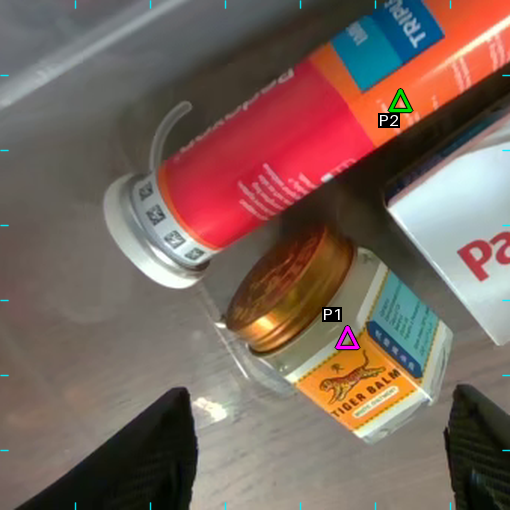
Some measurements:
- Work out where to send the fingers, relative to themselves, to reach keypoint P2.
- right by 17 mm; up by 52 mm; forward by 39 mm
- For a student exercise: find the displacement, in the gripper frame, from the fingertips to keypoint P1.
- right by 6 mm; up by 1 mm; forward by 23 mm
